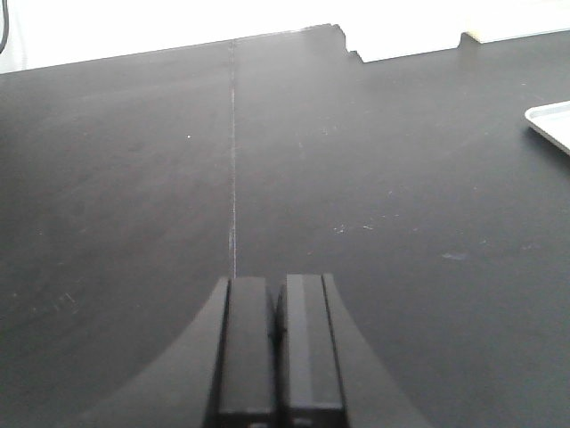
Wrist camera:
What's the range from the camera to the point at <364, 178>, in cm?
38.0 cm.
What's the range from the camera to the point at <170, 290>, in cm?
30.4 cm.
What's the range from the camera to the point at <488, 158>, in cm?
38.0 cm.
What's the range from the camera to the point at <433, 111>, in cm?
46.0 cm.
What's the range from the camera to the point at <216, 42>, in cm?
75.1 cm.
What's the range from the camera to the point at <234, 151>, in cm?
44.8 cm.
